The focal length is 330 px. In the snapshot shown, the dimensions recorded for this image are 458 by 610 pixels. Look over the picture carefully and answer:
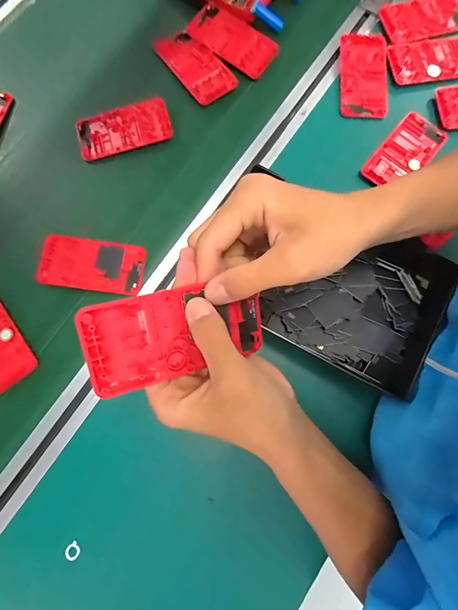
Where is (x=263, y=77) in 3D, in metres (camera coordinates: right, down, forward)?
(0.049, -0.322, 0.463)

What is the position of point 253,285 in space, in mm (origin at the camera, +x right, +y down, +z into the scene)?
(16, -13, 213)

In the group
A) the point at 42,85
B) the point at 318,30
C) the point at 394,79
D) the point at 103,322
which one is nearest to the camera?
the point at 103,322

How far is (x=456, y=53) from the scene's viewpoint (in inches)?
17.83

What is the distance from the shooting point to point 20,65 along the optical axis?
1.961ft

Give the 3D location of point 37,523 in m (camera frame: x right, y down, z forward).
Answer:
(-0.304, 0.347, 0.521)

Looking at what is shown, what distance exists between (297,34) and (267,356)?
491 mm

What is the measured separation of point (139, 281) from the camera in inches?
15.48

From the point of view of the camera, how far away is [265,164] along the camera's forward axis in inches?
20.14

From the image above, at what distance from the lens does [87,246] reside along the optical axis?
40.1 centimetres

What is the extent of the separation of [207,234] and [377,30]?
474 mm

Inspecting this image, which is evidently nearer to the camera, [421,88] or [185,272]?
[185,272]

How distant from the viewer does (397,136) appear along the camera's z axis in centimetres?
43.3

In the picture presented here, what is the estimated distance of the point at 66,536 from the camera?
52.6 centimetres

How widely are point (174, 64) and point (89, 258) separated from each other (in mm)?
290

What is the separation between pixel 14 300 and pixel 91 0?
50.9cm

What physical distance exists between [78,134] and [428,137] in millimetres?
463

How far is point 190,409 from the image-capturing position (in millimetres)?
218

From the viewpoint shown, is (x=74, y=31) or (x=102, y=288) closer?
(x=102, y=288)

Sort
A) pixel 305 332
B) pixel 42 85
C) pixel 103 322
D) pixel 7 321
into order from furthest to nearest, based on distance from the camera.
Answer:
1. pixel 42 85
2. pixel 7 321
3. pixel 305 332
4. pixel 103 322

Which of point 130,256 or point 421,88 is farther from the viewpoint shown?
point 421,88

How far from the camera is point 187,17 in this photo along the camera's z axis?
1.597 ft

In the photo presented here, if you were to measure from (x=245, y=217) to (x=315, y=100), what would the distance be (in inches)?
13.53
